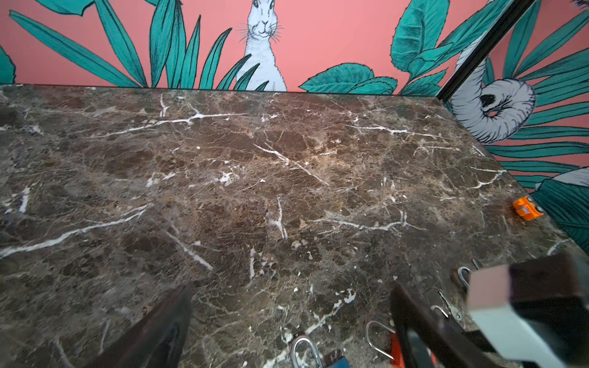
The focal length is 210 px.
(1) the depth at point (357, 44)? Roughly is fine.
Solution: 54 centimetres
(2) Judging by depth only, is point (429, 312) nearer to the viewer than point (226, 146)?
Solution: yep
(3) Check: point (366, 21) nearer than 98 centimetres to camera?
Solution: yep
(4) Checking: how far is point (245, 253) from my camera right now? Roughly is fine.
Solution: 30 centimetres
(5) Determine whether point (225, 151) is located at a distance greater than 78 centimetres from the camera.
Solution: nope
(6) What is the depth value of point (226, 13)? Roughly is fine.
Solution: 42 centimetres
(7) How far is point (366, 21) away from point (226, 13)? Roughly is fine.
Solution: 33 centimetres
